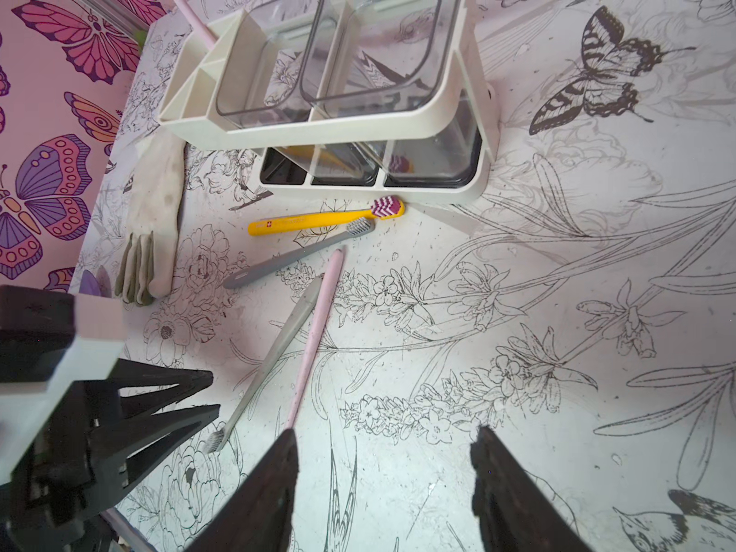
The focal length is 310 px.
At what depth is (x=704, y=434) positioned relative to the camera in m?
0.14

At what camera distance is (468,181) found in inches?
8.33

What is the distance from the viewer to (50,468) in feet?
0.57

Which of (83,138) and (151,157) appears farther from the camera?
(83,138)

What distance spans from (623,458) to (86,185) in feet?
2.87

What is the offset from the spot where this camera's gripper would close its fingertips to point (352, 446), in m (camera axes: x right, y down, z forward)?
(-0.017, 0.069, 0.138)

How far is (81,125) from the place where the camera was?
625 mm

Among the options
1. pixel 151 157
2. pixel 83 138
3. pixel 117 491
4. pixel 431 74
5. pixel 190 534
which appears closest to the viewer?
pixel 431 74

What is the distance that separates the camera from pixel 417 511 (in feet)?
0.66

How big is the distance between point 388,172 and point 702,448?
0.23 metres

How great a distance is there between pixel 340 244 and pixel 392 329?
89 millimetres

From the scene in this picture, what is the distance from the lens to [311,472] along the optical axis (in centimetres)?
24.7

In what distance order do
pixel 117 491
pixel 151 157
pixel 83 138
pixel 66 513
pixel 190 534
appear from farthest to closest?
pixel 83 138 > pixel 151 157 > pixel 190 534 > pixel 117 491 > pixel 66 513

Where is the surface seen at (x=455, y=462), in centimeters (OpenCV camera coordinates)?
(5.6, 10.9, 19.5)

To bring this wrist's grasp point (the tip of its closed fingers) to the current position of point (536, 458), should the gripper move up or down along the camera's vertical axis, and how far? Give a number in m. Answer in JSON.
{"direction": "down", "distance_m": 0.048}

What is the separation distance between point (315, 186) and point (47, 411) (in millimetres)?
213

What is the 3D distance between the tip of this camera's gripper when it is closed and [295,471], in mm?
29

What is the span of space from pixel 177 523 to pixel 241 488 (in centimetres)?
33.3

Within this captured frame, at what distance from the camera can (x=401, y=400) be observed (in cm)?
22.1

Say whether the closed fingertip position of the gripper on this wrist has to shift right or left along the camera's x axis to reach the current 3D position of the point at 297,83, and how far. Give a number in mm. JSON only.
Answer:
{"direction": "left", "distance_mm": 45}

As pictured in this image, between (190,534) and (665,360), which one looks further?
(190,534)

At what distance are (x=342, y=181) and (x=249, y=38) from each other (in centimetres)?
11.2

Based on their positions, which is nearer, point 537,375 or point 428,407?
point 537,375

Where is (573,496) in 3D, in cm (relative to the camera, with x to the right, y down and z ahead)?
(11.0, 11.0, 16.2)

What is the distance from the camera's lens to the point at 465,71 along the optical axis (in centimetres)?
14.9

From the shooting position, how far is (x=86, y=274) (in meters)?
0.50

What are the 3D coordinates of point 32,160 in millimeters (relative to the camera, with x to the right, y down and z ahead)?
(-587, -190, 575)
